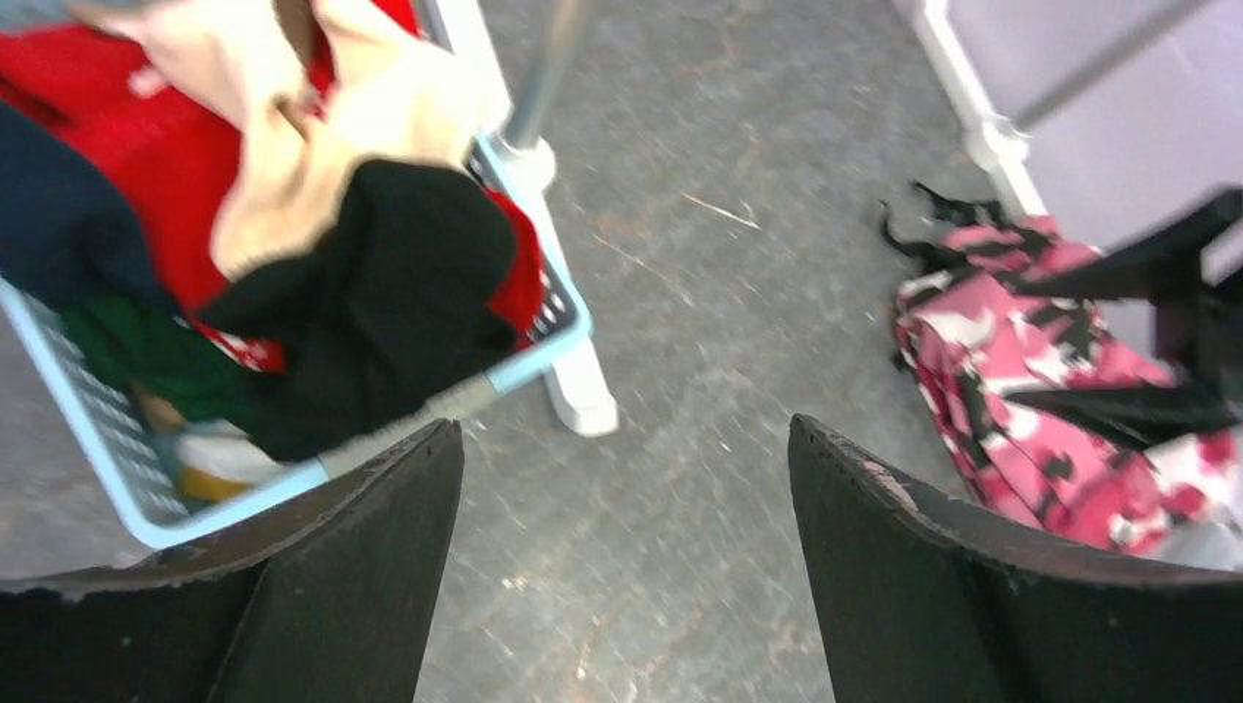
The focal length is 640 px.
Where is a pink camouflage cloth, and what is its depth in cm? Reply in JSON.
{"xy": [990, 343], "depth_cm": 51.9}
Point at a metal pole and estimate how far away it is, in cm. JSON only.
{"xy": [532, 117], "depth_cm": 36.5}
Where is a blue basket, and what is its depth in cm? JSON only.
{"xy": [166, 520], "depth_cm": 24.0}
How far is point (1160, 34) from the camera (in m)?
0.525
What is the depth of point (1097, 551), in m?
0.074
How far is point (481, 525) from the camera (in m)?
0.355
